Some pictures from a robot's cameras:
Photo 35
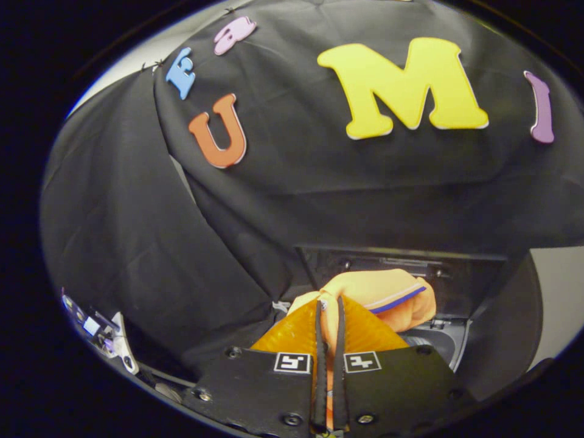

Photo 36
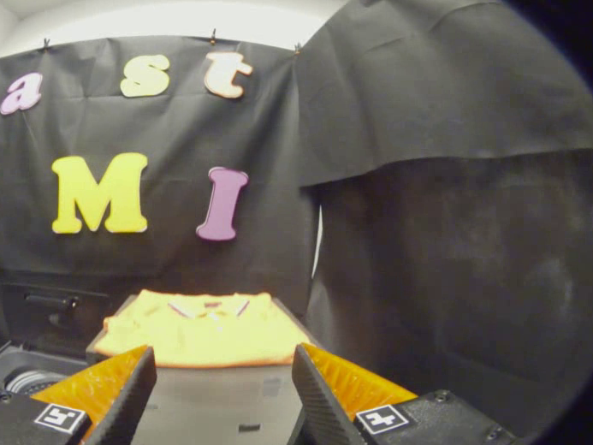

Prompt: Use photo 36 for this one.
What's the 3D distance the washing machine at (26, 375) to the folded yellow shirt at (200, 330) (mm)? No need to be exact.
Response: around 658mm

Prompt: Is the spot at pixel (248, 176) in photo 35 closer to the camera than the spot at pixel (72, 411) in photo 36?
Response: no

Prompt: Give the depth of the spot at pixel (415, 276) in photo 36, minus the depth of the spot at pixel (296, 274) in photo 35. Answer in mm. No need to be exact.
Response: -433mm

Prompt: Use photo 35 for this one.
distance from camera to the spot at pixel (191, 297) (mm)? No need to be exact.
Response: around 946mm

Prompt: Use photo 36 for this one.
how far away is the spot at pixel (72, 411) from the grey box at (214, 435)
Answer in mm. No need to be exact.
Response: around 527mm

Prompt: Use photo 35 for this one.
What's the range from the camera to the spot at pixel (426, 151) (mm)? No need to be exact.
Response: around 350mm

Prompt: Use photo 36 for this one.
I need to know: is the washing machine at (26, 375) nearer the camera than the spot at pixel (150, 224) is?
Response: yes

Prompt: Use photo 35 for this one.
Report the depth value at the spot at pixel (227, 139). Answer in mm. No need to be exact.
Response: around 592mm

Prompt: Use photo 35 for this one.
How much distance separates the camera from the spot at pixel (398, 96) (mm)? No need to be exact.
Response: around 287mm

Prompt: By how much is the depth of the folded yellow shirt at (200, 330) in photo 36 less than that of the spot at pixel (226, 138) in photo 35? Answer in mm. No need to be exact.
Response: 174mm

